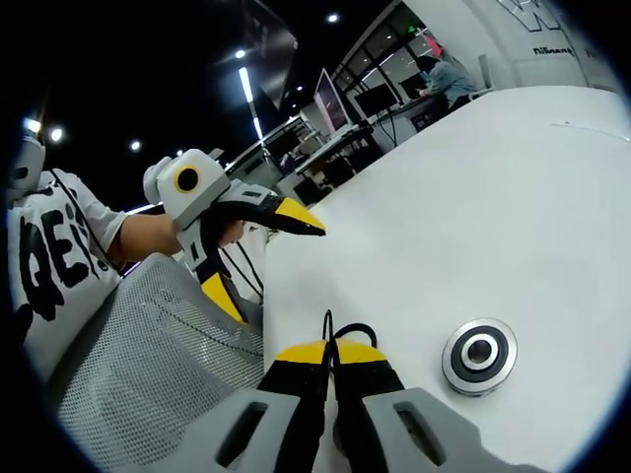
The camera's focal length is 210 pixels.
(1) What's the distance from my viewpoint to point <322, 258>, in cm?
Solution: About 28.9 centimetres.
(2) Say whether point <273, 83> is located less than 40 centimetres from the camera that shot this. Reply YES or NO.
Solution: NO
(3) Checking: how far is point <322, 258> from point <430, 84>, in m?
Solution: About 2.139 metres, straight-line.
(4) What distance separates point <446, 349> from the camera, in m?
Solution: The camera is 0.084 metres from point <446, 349>.
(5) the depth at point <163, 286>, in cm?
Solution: It's about 20.2 centimetres away.
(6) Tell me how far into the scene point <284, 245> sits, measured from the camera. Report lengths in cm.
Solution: The depth is 44.3 centimetres.
